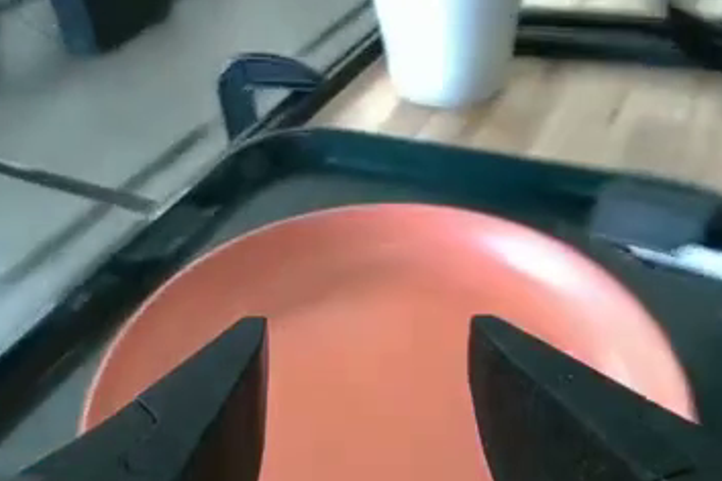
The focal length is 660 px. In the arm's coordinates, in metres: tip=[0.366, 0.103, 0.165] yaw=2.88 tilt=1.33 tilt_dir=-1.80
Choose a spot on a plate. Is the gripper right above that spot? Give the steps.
Plate: pixel (372, 341)
Where the gripper would land: below the image
Gap right in the image ≈ -0.002 m
Gap up in the image ≈ 0.173 m
Image right, in the arm's axes = (cos(yaw), sin(yaw)) = (cos(2.88), sin(2.88)) = (-0.966, 0.259)
Image up, in the arm's axes = (-sin(yaw), cos(yaw)) = (-0.259, -0.966)
Move = gap right · image right + gap up · image up = -0.002 · (-0.966, 0.259) + 0.173 · (-0.259, -0.966) = (-0.043, -0.168) m
New position = tip + move = (0.366, 0.103) + (-0.043, -0.168) = (0.323, -0.065) m
Distance to move = √((-0.043)² + (-0.168)²) = 0.173 m
Lined up (within 0.02 m)? 0.173 ≥ 0.02, so no
